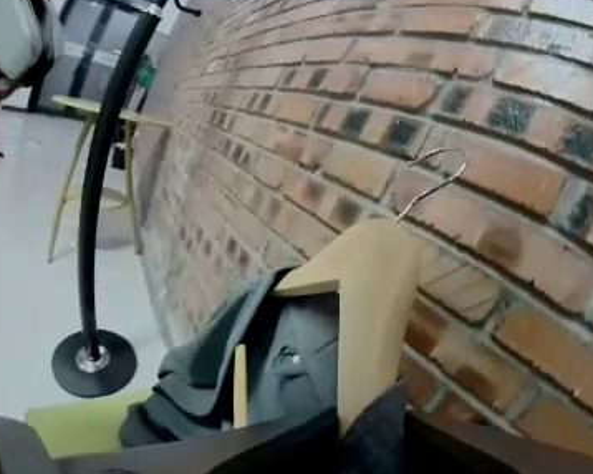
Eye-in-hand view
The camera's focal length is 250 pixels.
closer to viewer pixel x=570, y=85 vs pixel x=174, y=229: pixel x=570, y=85
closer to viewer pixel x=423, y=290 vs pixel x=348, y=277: pixel x=348, y=277
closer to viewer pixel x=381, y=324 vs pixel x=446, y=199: pixel x=381, y=324
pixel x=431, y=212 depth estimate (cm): 24.7
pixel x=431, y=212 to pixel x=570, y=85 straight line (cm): 20.8
